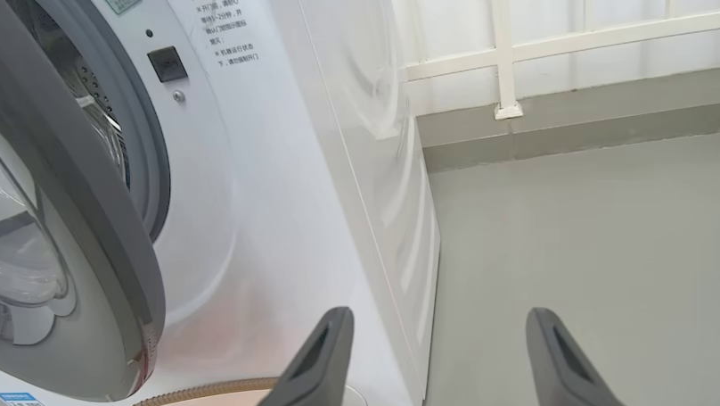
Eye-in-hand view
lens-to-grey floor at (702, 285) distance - 62.8 cm
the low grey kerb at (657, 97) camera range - 113.6 cm
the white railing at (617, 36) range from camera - 115.3 cm
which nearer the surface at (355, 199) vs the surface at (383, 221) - the surface at (355, 199)
